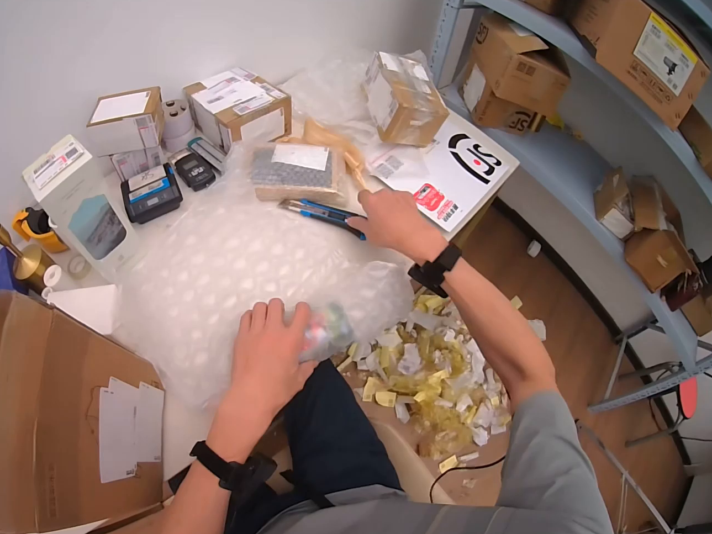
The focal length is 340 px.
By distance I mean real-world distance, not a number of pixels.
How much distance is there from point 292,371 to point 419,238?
0.768 ft

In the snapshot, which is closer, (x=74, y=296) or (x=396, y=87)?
(x=74, y=296)

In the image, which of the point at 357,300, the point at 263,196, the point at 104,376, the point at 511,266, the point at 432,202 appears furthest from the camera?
the point at 511,266

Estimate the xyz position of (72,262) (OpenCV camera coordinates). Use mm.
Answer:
(-508, -13, 459)

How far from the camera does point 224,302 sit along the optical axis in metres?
0.491

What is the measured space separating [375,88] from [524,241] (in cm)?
128.1

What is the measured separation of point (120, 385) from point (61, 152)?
0.312m

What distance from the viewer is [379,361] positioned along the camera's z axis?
3.891ft

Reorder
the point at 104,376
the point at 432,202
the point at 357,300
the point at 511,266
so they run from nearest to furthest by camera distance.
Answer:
the point at 104,376
the point at 357,300
the point at 432,202
the point at 511,266

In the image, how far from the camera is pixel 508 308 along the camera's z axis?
1.293ft

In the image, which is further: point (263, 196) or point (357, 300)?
point (263, 196)

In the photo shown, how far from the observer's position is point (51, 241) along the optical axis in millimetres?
430

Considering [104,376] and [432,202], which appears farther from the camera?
[432,202]

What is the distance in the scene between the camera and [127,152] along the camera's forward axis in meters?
0.501

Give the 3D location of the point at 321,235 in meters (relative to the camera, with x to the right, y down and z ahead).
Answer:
(-0.056, -0.052, 0.557)

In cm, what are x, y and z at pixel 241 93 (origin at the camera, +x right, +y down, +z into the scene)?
(-22.1, -36.4, 60.9)

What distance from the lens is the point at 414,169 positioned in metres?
0.677

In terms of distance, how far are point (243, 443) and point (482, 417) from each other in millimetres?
1093

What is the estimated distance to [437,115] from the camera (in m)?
0.615

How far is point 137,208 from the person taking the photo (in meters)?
0.503

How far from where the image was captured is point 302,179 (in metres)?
0.591

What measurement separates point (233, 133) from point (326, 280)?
1.100 feet

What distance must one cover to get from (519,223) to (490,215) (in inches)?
7.73
